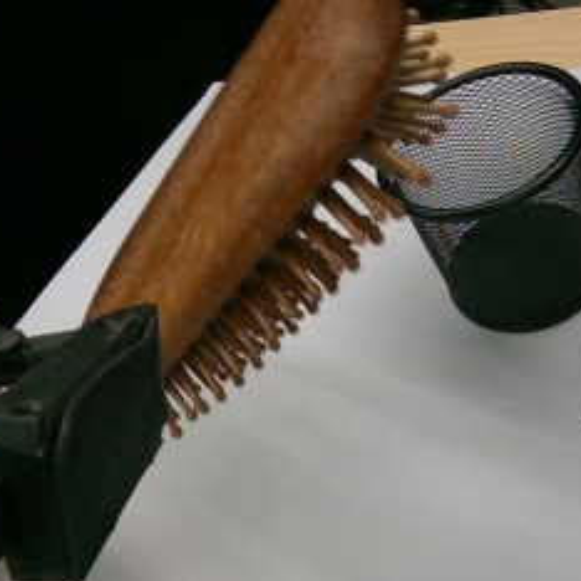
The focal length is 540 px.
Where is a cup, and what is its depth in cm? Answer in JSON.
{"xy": [502, 209], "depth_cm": 20.2}
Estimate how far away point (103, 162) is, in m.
1.332
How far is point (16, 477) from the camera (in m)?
0.061
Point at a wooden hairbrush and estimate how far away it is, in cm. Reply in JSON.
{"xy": [321, 125], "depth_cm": 13.7}
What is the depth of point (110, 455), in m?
0.072
